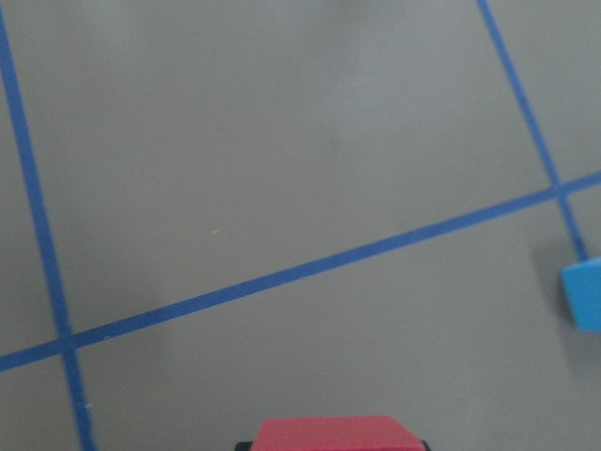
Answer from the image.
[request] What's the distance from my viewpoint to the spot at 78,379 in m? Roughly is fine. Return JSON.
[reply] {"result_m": 0.30}
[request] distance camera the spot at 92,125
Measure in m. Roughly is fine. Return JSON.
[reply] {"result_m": 0.33}
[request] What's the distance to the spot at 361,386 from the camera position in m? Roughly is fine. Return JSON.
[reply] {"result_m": 0.32}
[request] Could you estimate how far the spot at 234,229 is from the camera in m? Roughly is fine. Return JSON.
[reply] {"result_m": 0.33}
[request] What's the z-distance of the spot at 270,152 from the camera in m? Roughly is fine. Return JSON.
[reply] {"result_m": 0.34}
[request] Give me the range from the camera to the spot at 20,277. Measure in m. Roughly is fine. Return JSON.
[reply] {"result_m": 0.30}
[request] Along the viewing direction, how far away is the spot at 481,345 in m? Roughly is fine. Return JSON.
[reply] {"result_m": 0.34}
